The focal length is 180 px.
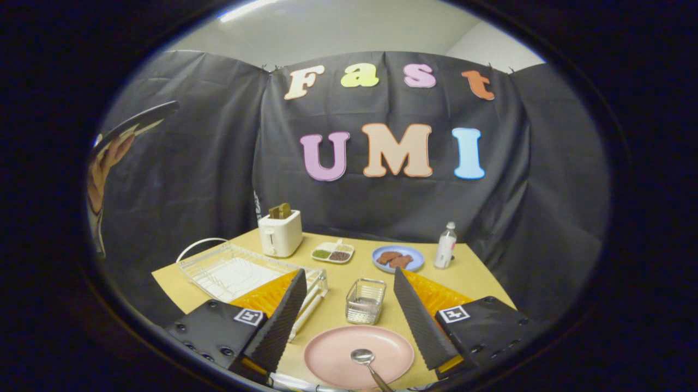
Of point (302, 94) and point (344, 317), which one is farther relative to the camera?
point (302, 94)

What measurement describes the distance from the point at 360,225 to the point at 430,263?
47.8cm

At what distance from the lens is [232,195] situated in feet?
3.098

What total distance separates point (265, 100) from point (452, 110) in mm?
1267

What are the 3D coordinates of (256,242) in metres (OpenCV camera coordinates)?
(-0.466, 0.218, 0.759)

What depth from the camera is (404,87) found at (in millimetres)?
778

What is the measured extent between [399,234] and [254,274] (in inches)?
29.06

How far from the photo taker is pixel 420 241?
89.1 centimetres

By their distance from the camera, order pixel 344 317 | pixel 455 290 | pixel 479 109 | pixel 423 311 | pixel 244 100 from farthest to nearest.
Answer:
pixel 244 100, pixel 479 109, pixel 455 290, pixel 344 317, pixel 423 311

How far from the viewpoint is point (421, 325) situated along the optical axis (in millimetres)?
67

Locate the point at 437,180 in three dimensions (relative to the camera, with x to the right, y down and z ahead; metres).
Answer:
(0.432, -0.133, 0.825)

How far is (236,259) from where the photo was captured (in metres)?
0.553

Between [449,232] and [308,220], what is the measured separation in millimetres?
800

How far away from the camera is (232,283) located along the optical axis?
407mm

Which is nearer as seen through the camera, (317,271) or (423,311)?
(423,311)

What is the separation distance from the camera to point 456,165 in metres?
0.781

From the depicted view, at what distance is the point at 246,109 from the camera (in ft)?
3.005

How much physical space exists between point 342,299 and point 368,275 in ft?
0.486

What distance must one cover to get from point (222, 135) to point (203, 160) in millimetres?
224

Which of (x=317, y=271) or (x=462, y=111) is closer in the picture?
(x=317, y=271)

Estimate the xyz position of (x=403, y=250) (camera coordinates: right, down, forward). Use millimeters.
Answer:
(208, 221, 684)

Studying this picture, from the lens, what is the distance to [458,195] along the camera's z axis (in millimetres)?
797

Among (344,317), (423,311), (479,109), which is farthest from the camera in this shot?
(479,109)
